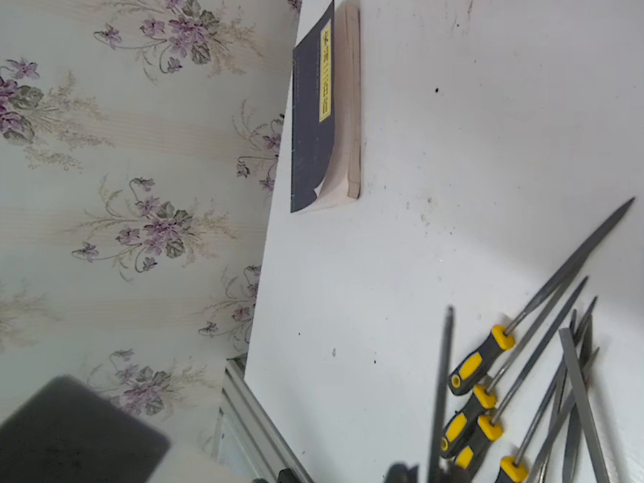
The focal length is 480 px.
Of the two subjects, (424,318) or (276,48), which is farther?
(276,48)

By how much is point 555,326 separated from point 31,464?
263 millimetres

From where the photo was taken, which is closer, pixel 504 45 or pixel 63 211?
pixel 504 45

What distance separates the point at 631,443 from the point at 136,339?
1.948ft

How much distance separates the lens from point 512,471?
0.946 ft

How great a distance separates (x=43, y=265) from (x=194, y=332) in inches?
7.53

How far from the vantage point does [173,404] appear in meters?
0.728

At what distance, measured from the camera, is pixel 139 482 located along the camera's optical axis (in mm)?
94

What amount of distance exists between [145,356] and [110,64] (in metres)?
0.340

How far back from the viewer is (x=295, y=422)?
1.815ft

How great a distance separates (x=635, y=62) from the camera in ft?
0.762

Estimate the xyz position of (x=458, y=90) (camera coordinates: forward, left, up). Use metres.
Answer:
(0.349, -0.105, 0.108)

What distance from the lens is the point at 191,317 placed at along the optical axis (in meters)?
0.703

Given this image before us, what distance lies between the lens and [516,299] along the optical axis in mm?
300

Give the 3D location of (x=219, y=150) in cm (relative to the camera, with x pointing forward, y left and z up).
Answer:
(65.6, 12.5, 11.2)

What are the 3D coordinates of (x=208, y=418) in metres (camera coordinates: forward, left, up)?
(0.758, 0.154, -0.237)

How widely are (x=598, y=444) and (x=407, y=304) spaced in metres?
0.179

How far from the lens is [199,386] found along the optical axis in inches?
29.09

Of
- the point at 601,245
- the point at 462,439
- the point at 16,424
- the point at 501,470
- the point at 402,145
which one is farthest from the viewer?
the point at 402,145

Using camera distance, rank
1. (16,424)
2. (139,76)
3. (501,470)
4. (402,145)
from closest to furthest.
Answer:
(16,424) < (501,470) < (402,145) < (139,76)

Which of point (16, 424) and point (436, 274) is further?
point (436, 274)

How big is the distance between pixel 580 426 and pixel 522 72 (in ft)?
0.688

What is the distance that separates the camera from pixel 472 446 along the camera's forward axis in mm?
318
